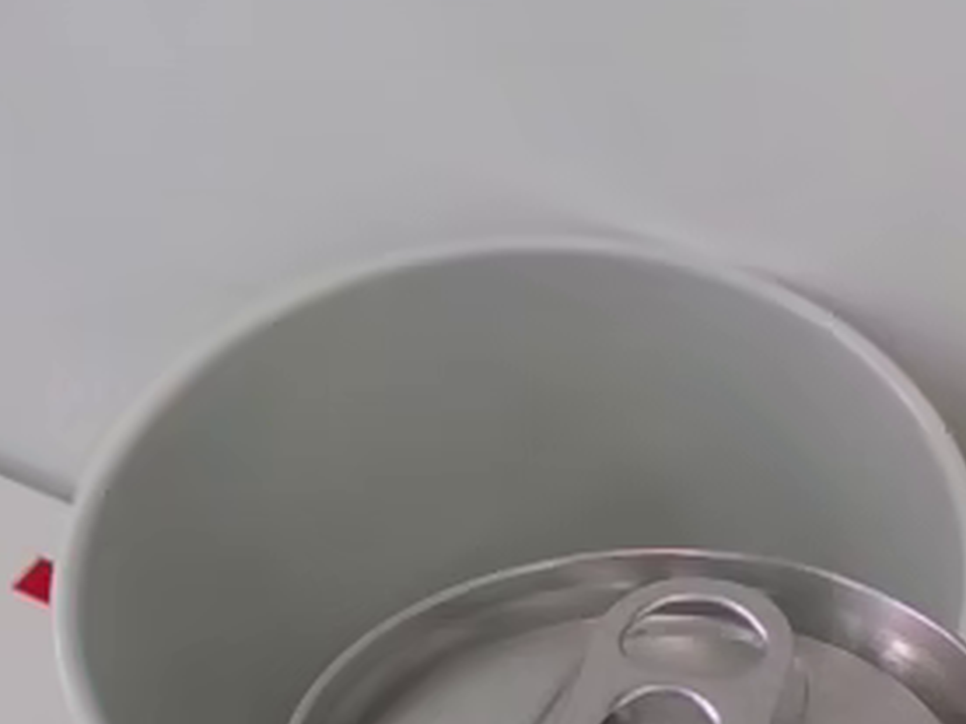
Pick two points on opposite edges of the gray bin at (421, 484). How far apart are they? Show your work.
Real size ≈ 21.1 cm
Edge pixels: (60, 646), (912, 382)
Apparent size = √((912 − 60)² + (646 − 382)²) = 892 px
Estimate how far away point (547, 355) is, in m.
0.398
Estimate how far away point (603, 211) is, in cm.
39.2
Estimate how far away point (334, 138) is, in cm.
41.5
